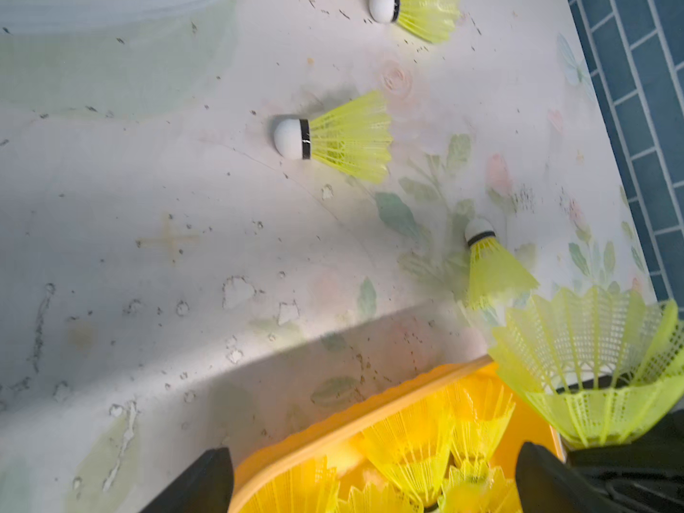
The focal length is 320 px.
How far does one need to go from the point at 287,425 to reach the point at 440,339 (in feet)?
0.470

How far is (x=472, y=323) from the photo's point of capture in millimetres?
297

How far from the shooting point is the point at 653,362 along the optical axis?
0.375 ft

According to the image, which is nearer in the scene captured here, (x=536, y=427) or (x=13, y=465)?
(x=13, y=465)

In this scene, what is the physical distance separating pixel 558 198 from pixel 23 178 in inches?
19.70

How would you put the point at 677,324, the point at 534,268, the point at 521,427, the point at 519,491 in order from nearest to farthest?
the point at 519,491
the point at 677,324
the point at 521,427
the point at 534,268

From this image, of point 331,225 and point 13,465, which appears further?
point 331,225

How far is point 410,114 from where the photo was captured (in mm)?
313

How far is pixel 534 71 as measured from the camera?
1.424ft

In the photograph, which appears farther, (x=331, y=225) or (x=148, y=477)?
(x=331, y=225)

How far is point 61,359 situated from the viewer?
17.6 centimetres

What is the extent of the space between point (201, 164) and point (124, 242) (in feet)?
0.207

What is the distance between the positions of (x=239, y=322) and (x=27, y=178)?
0.127 metres

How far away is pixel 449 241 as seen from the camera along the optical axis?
11.98 inches

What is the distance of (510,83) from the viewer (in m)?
0.401

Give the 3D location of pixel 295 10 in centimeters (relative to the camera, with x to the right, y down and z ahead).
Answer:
(-3.6, -18.8, 27.6)

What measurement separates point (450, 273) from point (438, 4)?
0.759 ft

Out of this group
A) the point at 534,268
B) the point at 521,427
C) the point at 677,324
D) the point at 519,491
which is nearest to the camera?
the point at 519,491

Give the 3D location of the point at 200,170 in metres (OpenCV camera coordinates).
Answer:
(-0.090, -0.051, 0.221)

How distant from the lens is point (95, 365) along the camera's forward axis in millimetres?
180

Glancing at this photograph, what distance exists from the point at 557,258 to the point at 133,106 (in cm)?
43.8

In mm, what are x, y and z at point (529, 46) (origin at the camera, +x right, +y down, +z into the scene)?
(265, -275, 439)

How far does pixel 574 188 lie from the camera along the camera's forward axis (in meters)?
0.427
